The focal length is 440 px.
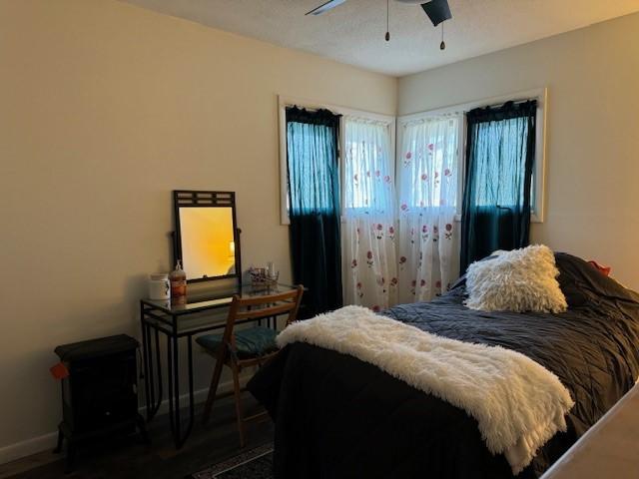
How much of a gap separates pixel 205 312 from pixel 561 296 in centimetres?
221

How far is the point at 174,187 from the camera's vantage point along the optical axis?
291 cm

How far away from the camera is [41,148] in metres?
2.42

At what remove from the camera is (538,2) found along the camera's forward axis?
2658mm

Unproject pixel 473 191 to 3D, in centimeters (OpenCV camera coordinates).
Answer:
(128, -40, 367)

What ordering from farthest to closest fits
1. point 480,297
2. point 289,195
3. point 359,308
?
point 289,195, point 480,297, point 359,308

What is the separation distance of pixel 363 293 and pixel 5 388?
8.87ft

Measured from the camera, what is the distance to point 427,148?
159 inches

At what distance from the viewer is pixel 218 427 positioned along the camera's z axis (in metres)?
2.74

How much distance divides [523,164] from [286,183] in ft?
5.98

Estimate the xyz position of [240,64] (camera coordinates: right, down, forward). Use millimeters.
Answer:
(-574, -1268, 3193)

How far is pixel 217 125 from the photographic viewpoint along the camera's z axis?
10.2 ft

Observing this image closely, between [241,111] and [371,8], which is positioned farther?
[241,111]

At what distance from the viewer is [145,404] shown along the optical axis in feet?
9.42

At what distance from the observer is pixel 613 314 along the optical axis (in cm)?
253

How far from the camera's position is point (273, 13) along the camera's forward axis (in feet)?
9.16

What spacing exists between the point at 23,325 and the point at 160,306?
704 millimetres

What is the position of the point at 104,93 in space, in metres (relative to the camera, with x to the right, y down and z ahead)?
(-1.27, -0.87, 2.62)

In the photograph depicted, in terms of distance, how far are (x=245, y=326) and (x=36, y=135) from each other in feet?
5.96

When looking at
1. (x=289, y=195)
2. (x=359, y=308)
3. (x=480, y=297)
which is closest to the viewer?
(x=359, y=308)

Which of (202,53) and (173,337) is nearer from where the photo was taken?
(173,337)

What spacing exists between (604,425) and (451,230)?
3.31 meters
